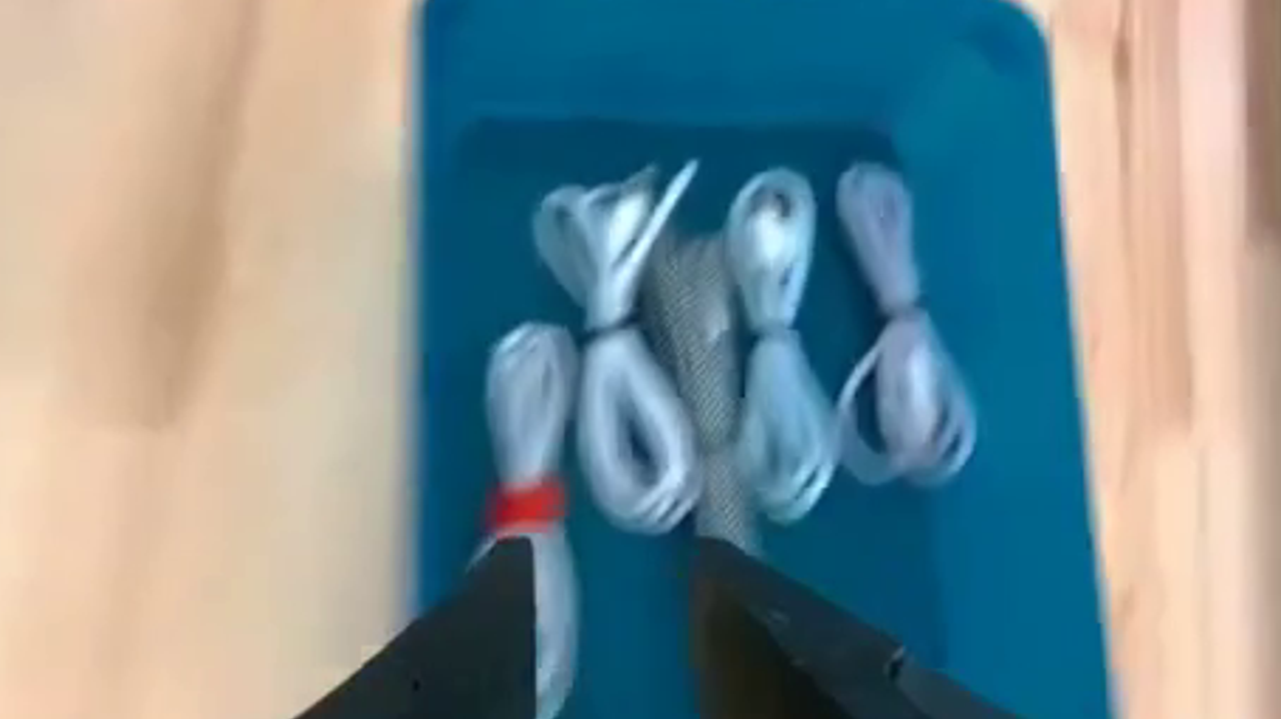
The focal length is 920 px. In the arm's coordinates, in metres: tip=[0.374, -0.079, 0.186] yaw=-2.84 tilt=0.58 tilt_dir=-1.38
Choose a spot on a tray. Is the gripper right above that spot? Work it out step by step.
Tray: at (593, 74)
Spot straight below the gripper: (524, 599)
Offset right in the image ≈ 0.019 m
Offset up in the image ≈ 0.163 m
Image right, in the arm's axes = (cos(yaw), sin(yaw)) = (cos(-2.84), sin(-2.84)) = (-0.955, -0.297)
Image up, in the arm's axes = (-sin(yaw), cos(yaw)) = (0.297, -0.955)
Move = offset right · image right + offset up · image up = 0.019 · (-0.955, -0.297) + 0.163 · (0.297, -0.955) = (0.030, -0.161) m
Goal = tip + move = (0.374, -0.079) + (0.030, -0.161) = (0.404, -0.240) m
Distance to move = √(0.030² + (-0.161)²) = 0.164 m
Lined up (within 0.02 m)? 0.164 ≥ 0.02, so no
